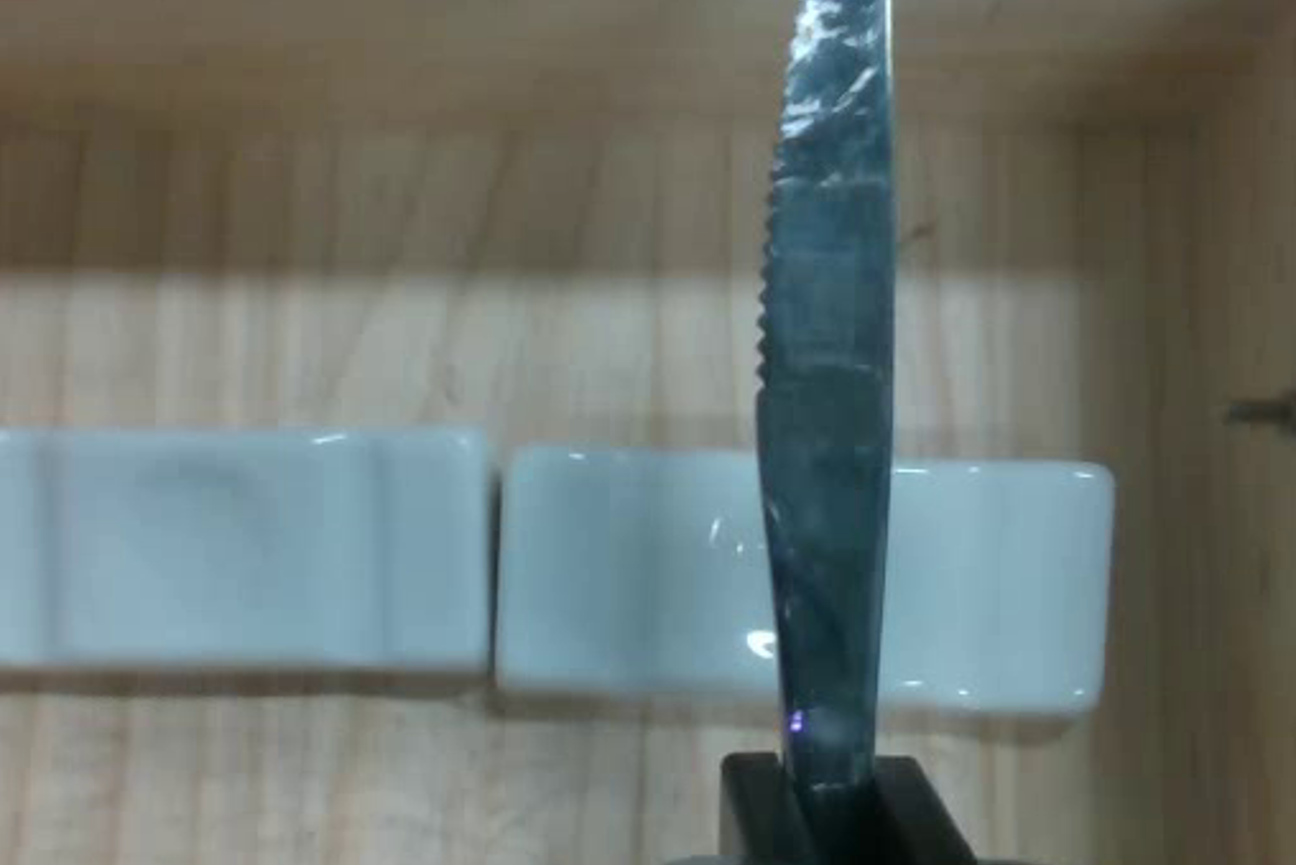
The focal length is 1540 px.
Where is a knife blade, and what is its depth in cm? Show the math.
Pixel: (825, 445)
Edges: (762, 375), (894, 378)
Span in the image = sqrt((894 - 762)^2 + (378 - 375)^2) = 132 px
Real span: about 1.4 cm
Depth = focal length * real span / span in the image = 1540 * 1.4 / 132 = 16.3 cm
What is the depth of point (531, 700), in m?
0.30
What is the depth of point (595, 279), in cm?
31.1
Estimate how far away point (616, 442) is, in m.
0.30
